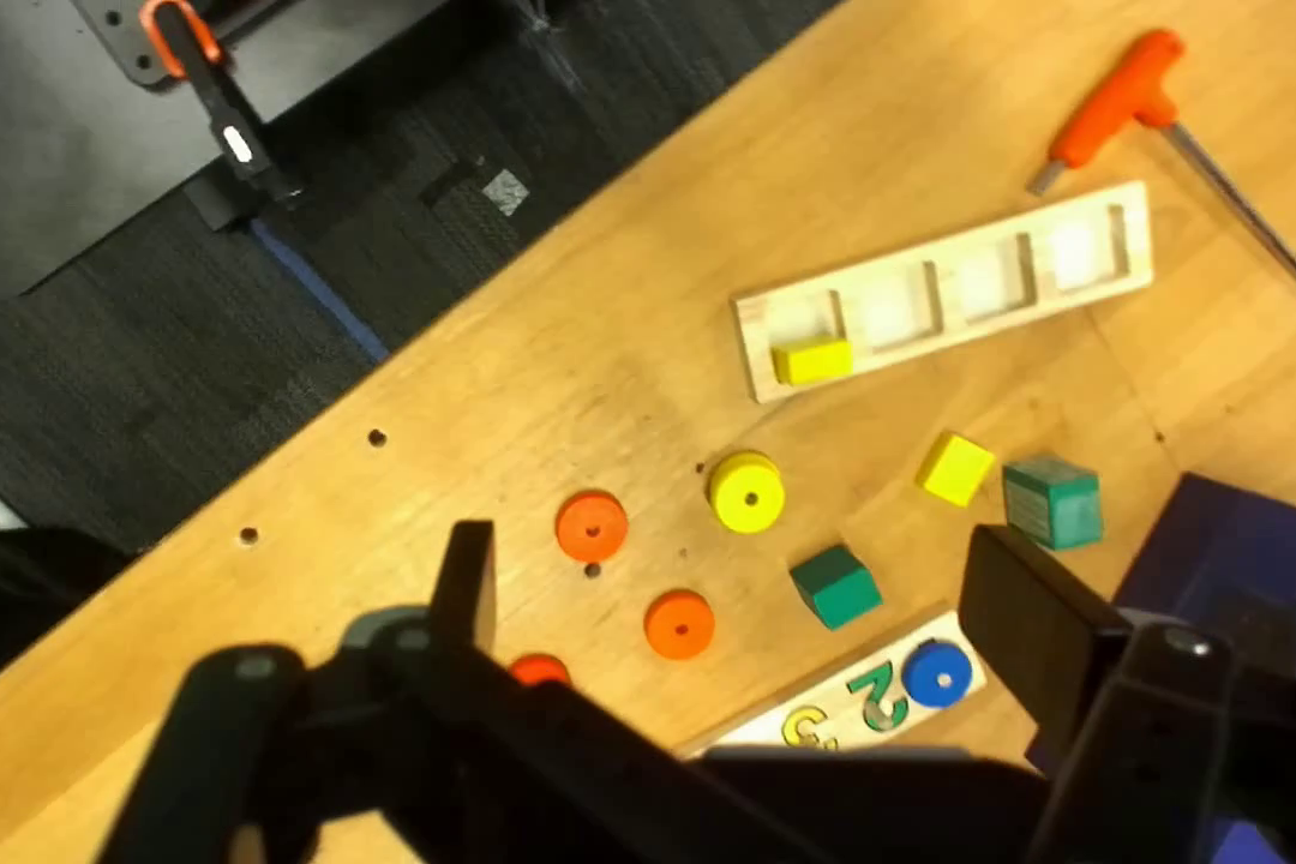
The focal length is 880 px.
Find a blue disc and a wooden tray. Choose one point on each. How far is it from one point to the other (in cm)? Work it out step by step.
Blue disc: pixel (936, 675), depth ≈ 48.2 cm
Wooden tray: pixel (948, 292), depth ≈ 44.1 cm
Difference across the image ≈ 20.3 cm
Depth difference = 48.2 − 44.1 = 4.1 cm
Distance = √(difference across the image² + depth difference²) = √(20.3² + 4.1²) = 20.7 cm
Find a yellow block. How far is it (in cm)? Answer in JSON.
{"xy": [815, 360], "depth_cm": 42.1}
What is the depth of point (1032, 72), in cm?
43.1
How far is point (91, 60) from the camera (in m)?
0.49
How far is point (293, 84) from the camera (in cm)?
50.4
